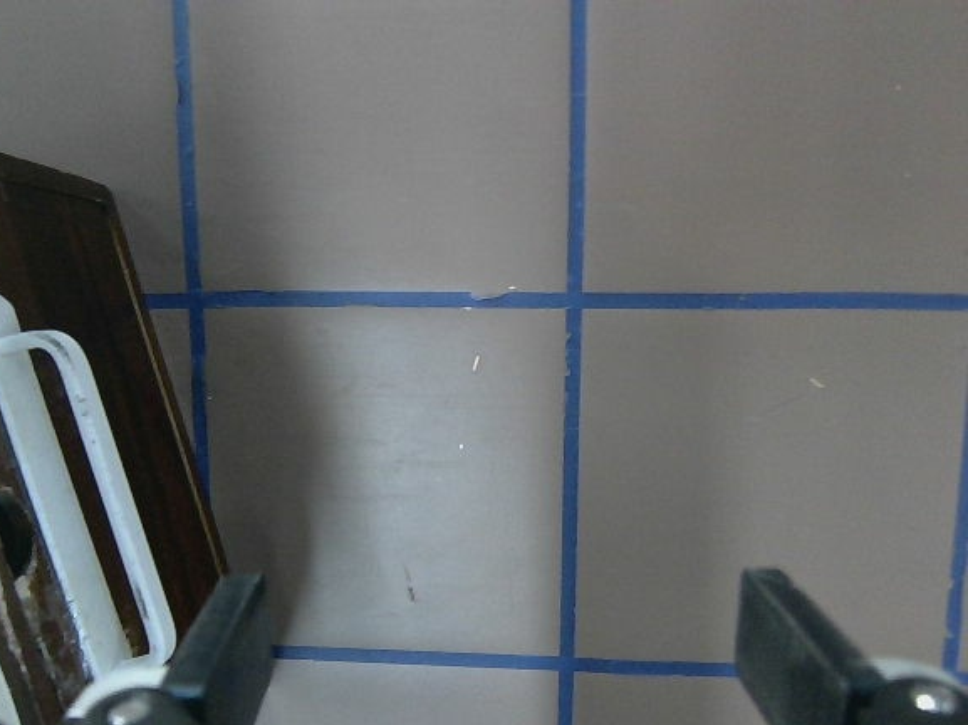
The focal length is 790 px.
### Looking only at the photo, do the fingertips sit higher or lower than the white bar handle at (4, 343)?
Lower.

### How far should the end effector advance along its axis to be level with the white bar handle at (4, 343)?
18.1 centimeters.

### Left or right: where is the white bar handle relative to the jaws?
Left.

